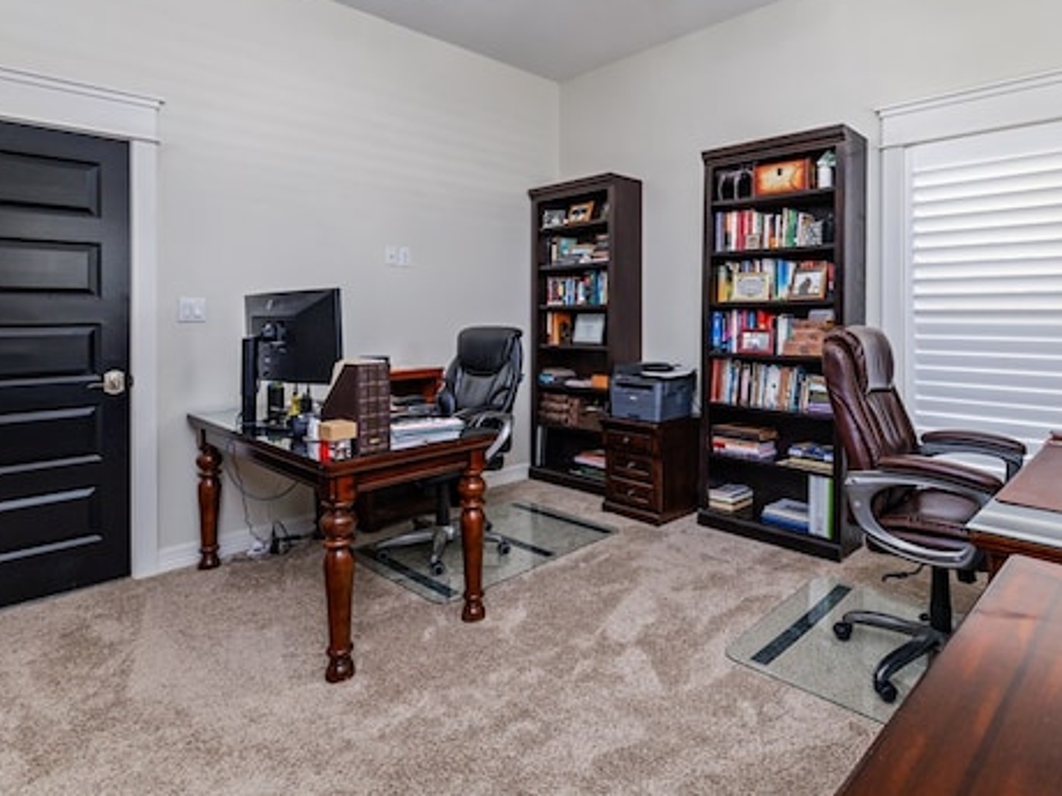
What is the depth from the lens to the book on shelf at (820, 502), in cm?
319.1
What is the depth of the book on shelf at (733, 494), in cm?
359.3
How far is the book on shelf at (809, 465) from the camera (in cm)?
324.0
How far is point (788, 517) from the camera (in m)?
3.396
